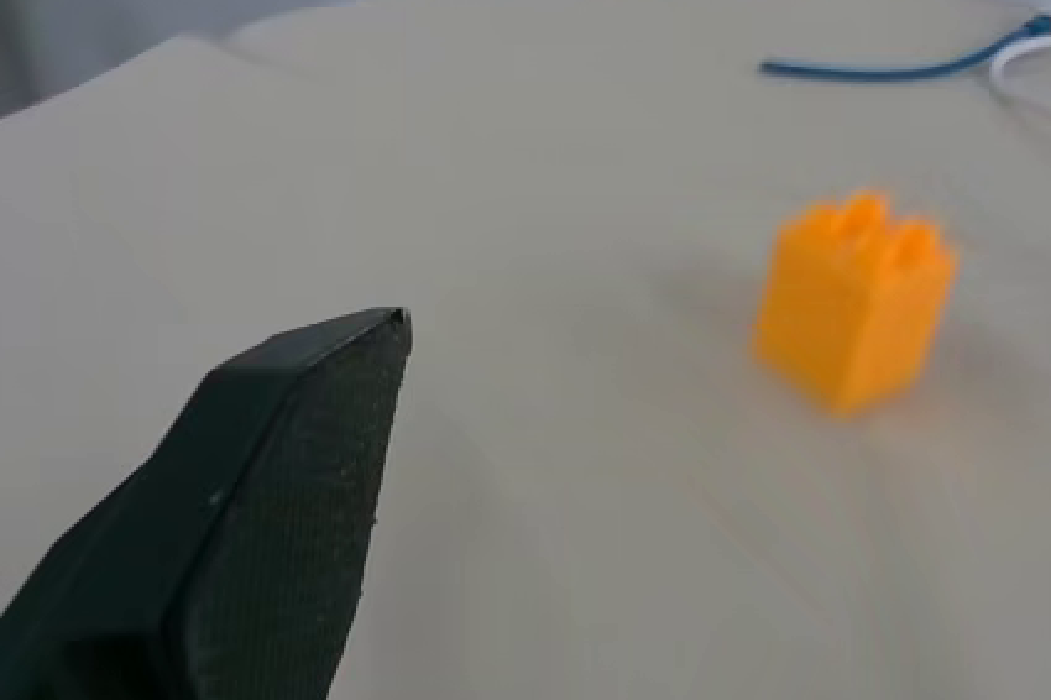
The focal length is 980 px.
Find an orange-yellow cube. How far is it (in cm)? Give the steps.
Position in the image: (854, 300)
Edge pixels: (815, 405), (884, 198)
Apparent size = √((884 − 815)² + (405 − 198)²) = 218 px
True size ≈ 5.4 cm
Distance from the camera = focal length × true size ÷ apparent size = 980 × 5.4 ÷ 218 = 24.3 cm
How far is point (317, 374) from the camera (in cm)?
7.8
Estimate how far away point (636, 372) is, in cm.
22.9
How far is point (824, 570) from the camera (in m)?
0.186
